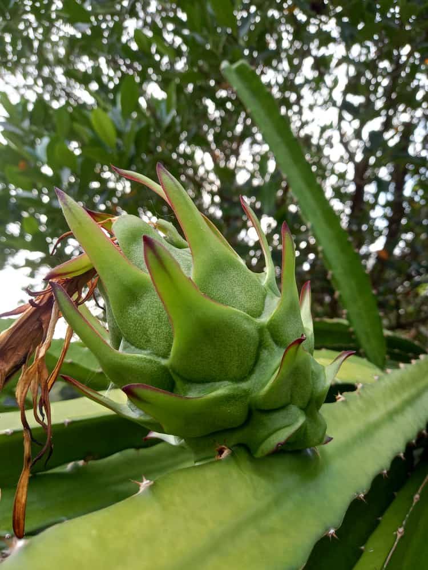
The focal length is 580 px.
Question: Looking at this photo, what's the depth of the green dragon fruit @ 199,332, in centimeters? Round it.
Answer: approximately 21 cm

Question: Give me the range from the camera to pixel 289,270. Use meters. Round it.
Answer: approximately 0.23 m

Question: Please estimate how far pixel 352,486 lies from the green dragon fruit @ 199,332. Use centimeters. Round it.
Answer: approximately 9 cm

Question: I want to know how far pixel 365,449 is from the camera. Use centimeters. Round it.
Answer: approximately 25 cm

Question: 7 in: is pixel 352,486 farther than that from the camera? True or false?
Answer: true

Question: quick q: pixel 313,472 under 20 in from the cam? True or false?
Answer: true

